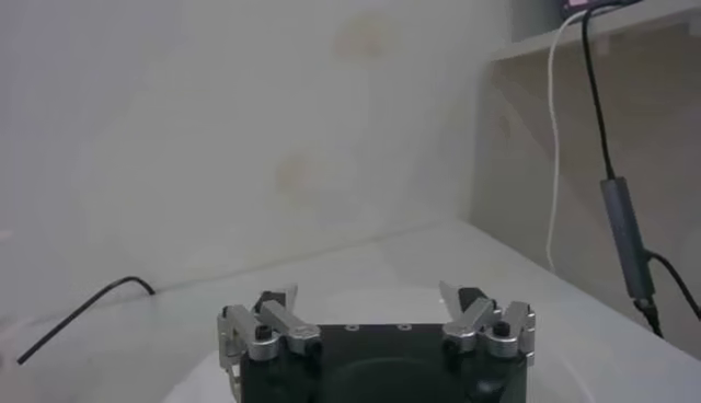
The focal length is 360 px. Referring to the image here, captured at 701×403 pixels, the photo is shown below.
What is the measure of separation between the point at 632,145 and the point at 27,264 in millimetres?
936

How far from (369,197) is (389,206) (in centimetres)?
3.6

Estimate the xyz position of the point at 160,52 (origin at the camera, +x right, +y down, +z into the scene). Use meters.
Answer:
(-0.258, -0.204, 0.479)

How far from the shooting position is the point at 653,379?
25.6 centimetres

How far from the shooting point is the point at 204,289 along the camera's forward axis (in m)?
0.530

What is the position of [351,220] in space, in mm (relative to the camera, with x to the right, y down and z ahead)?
(-6, 24, 581)

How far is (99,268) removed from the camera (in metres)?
0.529

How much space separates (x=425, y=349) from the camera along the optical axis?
0.148 metres

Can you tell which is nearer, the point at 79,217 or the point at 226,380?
the point at 226,380

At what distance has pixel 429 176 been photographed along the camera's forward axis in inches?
23.08

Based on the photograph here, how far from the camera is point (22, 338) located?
48.8 centimetres

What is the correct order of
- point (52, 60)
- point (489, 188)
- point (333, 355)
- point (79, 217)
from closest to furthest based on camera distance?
point (333, 355) < point (52, 60) < point (79, 217) < point (489, 188)

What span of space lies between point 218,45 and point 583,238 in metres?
0.661

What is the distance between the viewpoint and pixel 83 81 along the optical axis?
1.549 feet

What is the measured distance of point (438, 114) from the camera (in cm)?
56.3

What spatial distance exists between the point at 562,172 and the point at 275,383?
2.028ft

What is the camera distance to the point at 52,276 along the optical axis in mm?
521

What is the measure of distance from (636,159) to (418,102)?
377mm

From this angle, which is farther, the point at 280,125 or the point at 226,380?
the point at 280,125

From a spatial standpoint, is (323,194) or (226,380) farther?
(323,194)

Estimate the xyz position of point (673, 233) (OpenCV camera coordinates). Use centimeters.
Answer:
(55.7, 4.9, 63.0)

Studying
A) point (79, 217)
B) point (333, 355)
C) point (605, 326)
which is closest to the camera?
point (333, 355)

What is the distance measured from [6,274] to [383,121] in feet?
1.913
